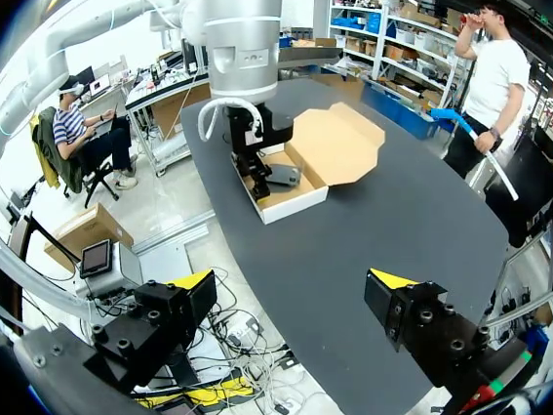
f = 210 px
| depth of the box seen at 294,200 | 15.2 inches |
| range to the point at 315,133 | 18.7 inches |
| estimated 3D distance, the box seen at 294,200 to the point at 359,203 | 5.9 inches |
| closer to viewer the point at 188,239 vs the point at 370,315 | the point at 370,315 |
| the point at 224,103 vs the point at 259,341 closest | the point at 224,103 |
| sensor-to-point at 359,203 distance | 16.5 inches |
| the point at 347,298 distance from lens | 11.9 inches |
| real distance the point at 224,103 to the point at 347,298 | 13.5 inches |
